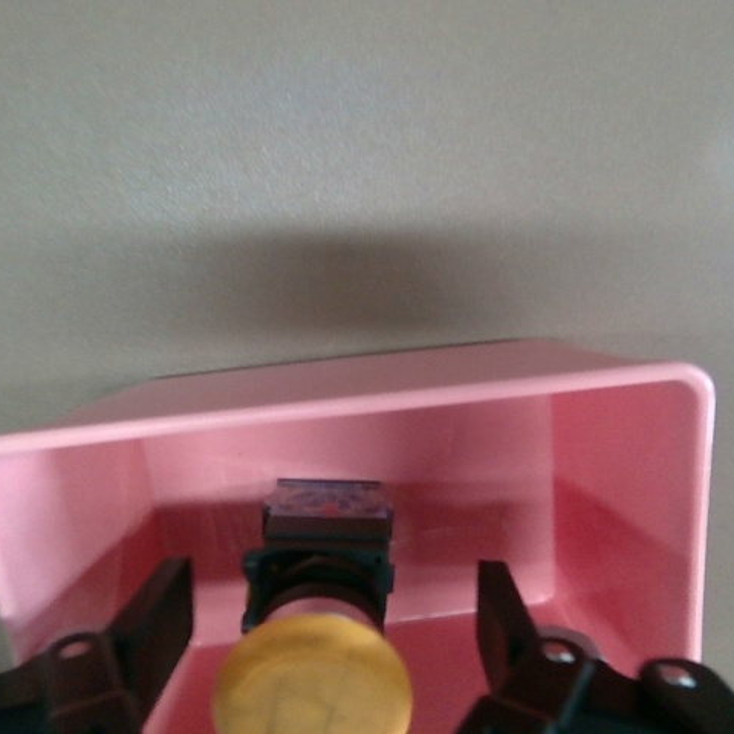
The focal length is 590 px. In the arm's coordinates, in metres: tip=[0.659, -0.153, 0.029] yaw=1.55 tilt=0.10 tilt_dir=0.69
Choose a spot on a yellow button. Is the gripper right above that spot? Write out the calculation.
Yellow button: at (314, 682)
Going straight down, the gripper lands at: (338, 532)
Offset right in the picture ~ -0.005 m
Offset up in the picture ~ 0.014 m (measured in the arm's xy plane; from this camera angle, the point appears below the landing spot)
Picture right, in the arm's axes = (cos(yaw), sin(yaw)) = (cos(1.55), sin(1.55)) = (0.021, 1.000)
Picture up, in the arm's axes = (-sin(yaw), cos(yaw)) = (-1.000, 0.021)
Move = offset right * picture right + offset up * picture up = -0.005 * (0.021, 1.000) + 0.014 * (-1.000, 0.021) = (-0.014, -0.005) m
New position = tip + move = (0.659, -0.153) + (-0.014, -0.005) = (0.645, -0.158) m
Length of the move = sqrt((-0.014)**2 + (-0.005)**2) = 0.015 m
Lined up (within 0.02 m)? 0.015 < 0.02, so yes
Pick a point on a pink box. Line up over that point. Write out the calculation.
Pink box: at (620, 488)
Going straight down, the gripper lands at: (338, 532)
Offset right in the picture ~ 0.075 m
Offset up in the picture ~ 0.028 m
Picture right, in the arm's axes = (cos(yaw), sin(yaw)) = (cos(1.55), sin(1.55)) = (0.021, 1.000)
Picture up, in the arm's axes = (-sin(yaw), cos(yaw)) = (-1.000, 0.021)
Move = offset right * picture right + offset up * picture up = 0.075 * (0.021, 1.000) + 0.028 * (-1.000, 0.021) = (-0.026, 0.076) m
New position = tip + move = (0.659, -0.153) + (-0.026, 0.076) = (0.633, -0.077) m
Length of the move = sqrt((-0.026)**2 + 0.076**2) = 0.080 m
Lined up before the move (within 0.02 m)? 0.080 >= 0.02, so no
